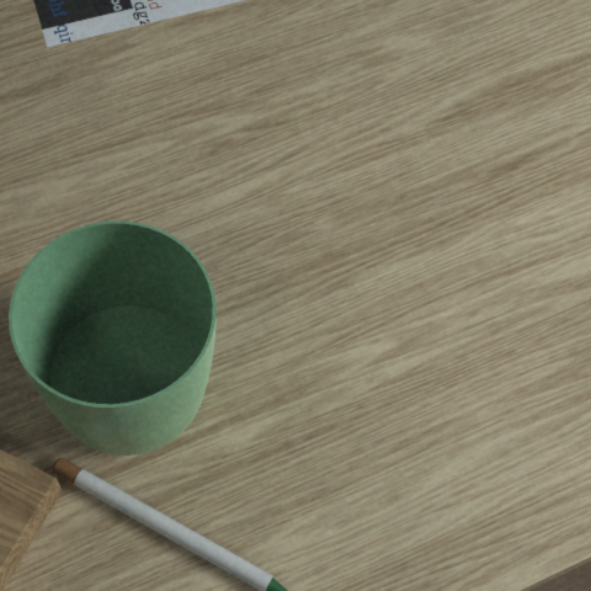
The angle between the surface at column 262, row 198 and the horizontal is 0°.
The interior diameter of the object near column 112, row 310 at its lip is 8 centimetres.
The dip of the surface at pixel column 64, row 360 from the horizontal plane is 0°.
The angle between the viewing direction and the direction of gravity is 27°.
